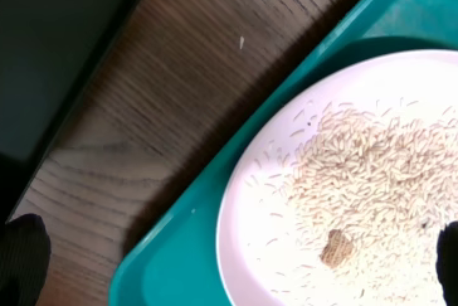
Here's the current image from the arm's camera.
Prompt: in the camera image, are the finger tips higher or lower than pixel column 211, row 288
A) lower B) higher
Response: B

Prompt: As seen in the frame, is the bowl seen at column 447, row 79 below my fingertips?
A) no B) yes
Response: A

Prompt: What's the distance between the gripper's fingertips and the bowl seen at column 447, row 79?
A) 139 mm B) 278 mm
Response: A

